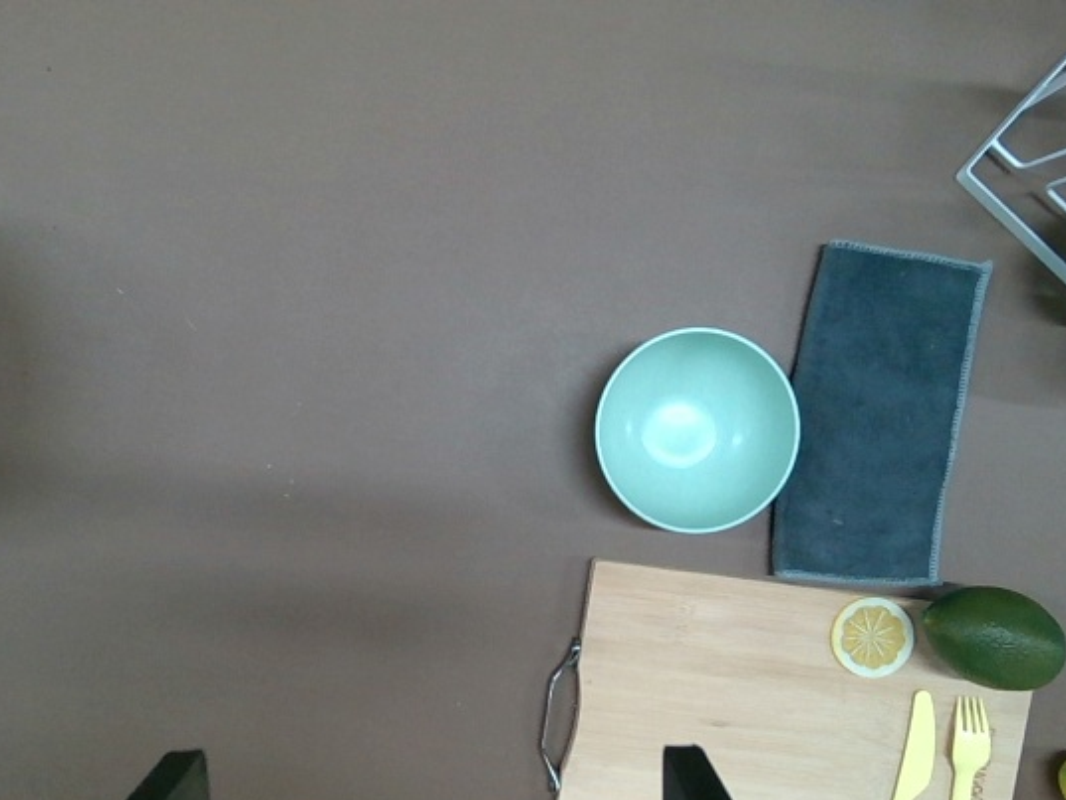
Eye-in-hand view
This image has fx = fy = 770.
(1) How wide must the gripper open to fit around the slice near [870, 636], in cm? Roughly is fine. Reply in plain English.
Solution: Just about 6 centimeters.
